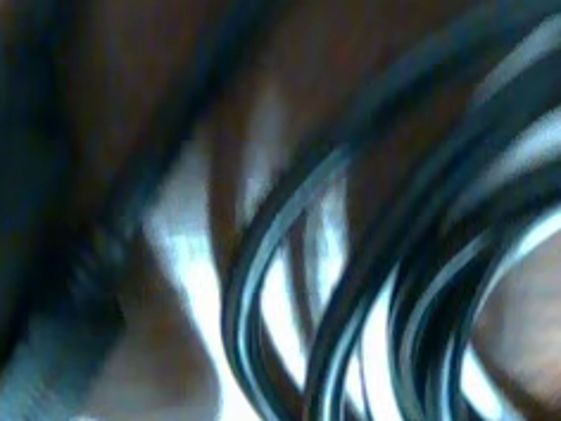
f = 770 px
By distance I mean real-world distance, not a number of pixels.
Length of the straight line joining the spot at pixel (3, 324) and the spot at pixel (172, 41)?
33 mm.
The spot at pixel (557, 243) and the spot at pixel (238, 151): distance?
43 mm.
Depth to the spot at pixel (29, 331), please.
82 mm.
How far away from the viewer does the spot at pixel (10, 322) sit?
81 mm.
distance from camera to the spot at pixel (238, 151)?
87 mm.
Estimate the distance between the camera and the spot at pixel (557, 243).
97 mm.
